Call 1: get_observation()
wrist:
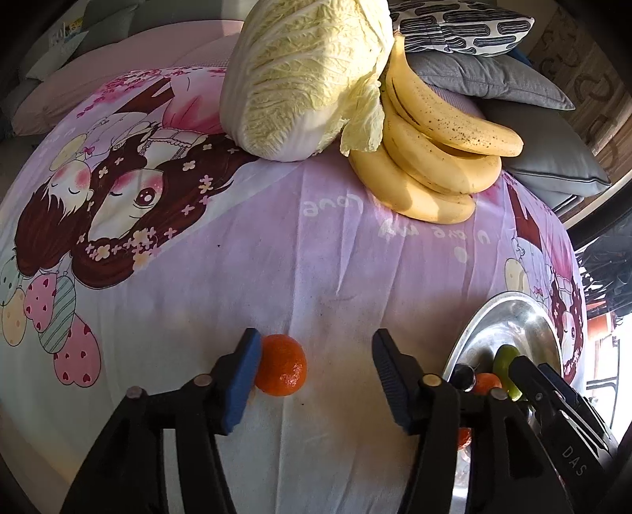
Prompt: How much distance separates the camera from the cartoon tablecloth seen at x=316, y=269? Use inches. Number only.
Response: 6.8

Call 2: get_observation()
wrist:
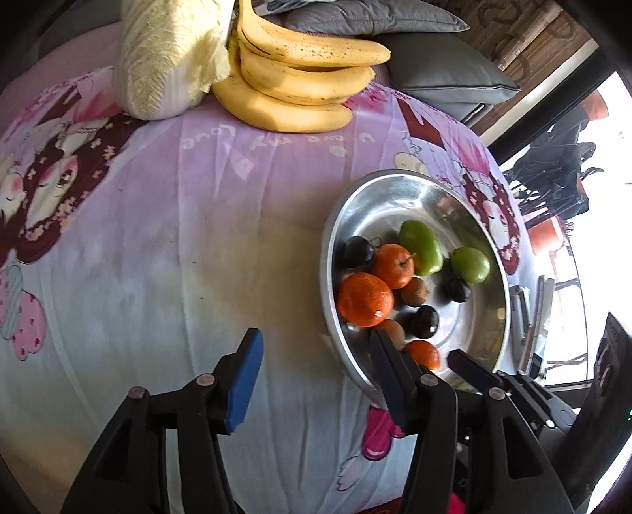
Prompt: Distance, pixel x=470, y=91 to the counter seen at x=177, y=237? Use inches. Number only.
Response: 22.7

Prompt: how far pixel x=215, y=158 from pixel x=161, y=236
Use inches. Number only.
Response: 3.3

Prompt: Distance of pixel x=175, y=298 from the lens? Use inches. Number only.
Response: 5.8

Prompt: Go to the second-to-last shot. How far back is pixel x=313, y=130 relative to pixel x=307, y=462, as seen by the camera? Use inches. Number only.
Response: 1.0

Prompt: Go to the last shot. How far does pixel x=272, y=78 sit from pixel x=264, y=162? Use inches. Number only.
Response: 3.4

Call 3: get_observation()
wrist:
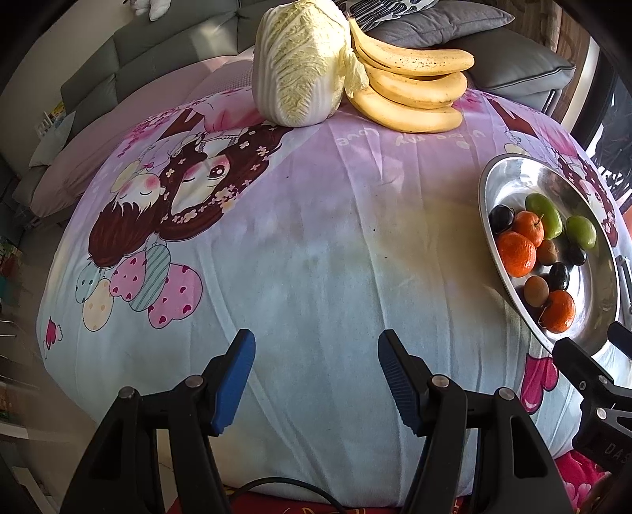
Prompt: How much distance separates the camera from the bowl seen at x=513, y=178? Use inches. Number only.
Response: 7.5

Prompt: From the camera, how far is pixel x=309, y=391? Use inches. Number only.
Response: 5.9

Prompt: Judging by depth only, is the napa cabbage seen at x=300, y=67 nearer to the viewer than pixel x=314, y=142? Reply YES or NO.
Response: YES

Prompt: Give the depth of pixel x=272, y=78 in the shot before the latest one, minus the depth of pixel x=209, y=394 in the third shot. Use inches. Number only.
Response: 3.9

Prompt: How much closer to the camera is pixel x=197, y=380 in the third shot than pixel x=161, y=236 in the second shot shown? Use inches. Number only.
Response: 3.2

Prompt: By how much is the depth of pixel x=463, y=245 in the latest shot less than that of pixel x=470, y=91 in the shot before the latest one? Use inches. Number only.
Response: 5.6

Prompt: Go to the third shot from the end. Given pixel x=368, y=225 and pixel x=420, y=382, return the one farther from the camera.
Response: pixel x=368, y=225

